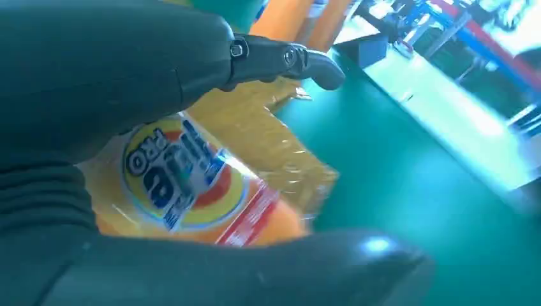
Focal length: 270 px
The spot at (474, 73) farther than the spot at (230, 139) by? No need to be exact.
1.63 metres
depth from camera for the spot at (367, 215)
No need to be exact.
0.28 metres
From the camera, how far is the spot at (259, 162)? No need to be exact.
0.26 metres
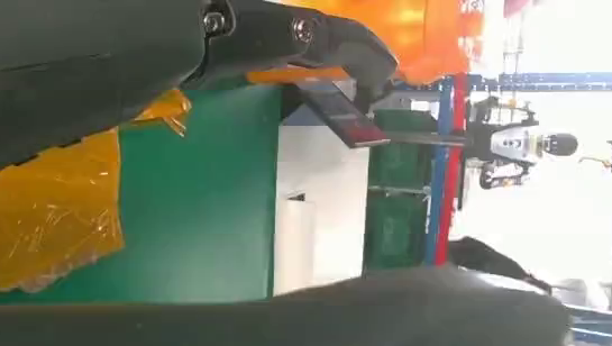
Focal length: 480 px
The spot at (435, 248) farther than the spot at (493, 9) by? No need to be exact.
1.95 metres
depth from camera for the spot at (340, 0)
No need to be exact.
0.41 metres
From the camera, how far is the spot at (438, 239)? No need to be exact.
2.32 metres
